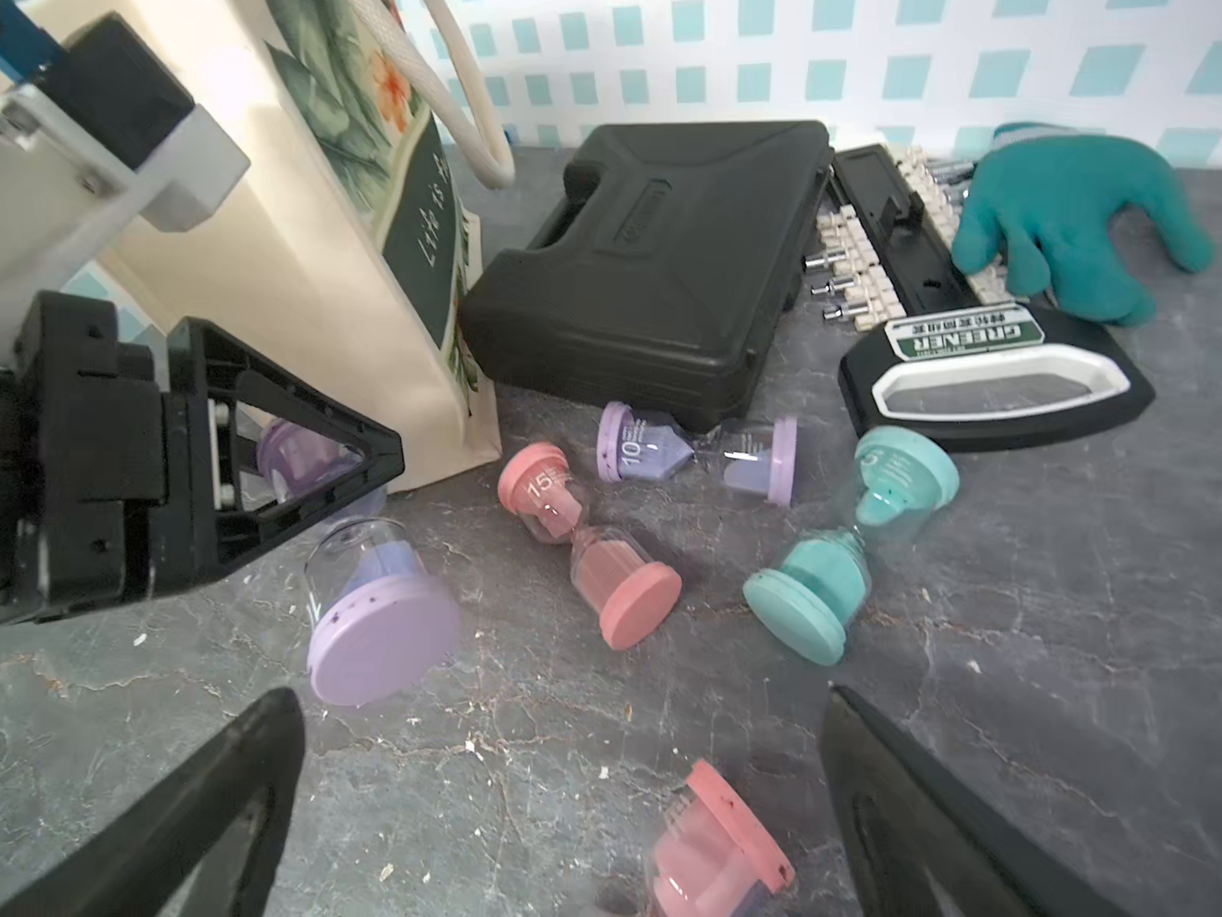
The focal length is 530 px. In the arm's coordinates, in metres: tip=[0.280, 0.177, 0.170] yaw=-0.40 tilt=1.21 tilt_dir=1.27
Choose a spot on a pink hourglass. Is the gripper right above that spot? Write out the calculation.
Pink hourglass: at (719, 847)
Going straight down, the gripper lands at: (655, 837)
Error right in the picture ≈ 0.022 m
Error up in the picture ≈ -0.004 m
Picture right, in the arm's axes = (cos(yaw), sin(yaw)) = (cos(-0.40), sin(-0.40)) = (0.921, -0.389)
Picture up, in the arm's axes = (-sin(yaw), cos(yaw)) = (0.389, 0.921)
Move = error right · picture right + error up · picture up = 0.022 · (0.921, -0.389) + (-0.004) · (0.389, 0.921) = (0.019, -0.012) m
New position = tip + move = (0.280, 0.177) + (0.019, -0.012) = (0.299, 0.165) m
Length of the move = √(0.019² + (-0.012)²) = 0.022 m
Lined up (within 0.02 m)? 0.022 ≥ 0.02, so no
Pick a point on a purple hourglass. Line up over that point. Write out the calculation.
Purple hourglass: at (384, 643)
Going straight down, the gripper lands at: (655, 837)
Error right in the picture ≈ -0.062 m
Error up in the picture ≈ 0.033 m
Picture right, in the arm's axes = (cos(yaw), sin(yaw)) = (cos(-0.40), sin(-0.40)) = (0.921, -0.389)
Picture up, in the arm's axes = (-sin(yaw), cos(yaw)) = (0.389, 0.921)
Move = error right · picture right + error up · picture up = -0.062 · (0.921, -0.389) + 0.033 · (0.389, 0.921) = (-0.044, 0.055) m
New position = tip + move = (0.280, 0.177) + (-0.044, 0.055) = (0.236, 0.232) m
Length of the move = √((-0.044)² + 0.055²) = 0.070 m
Lined up to begin with (within 0.02 m)? 0.070 ≥ 0.02, so no
